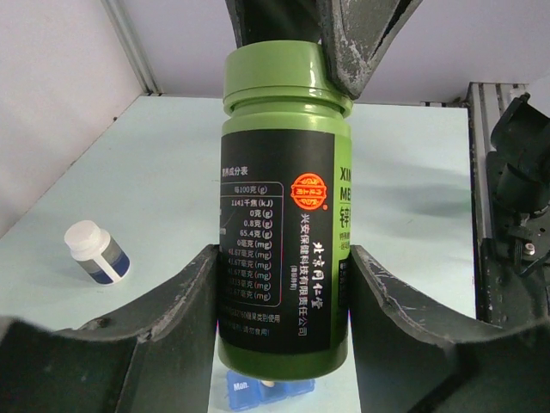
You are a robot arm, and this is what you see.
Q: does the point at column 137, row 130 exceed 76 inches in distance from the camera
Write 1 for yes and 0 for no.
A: 0
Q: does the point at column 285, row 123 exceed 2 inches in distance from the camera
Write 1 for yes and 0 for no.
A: 1
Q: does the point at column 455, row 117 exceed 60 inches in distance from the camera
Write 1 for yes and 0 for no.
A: 0
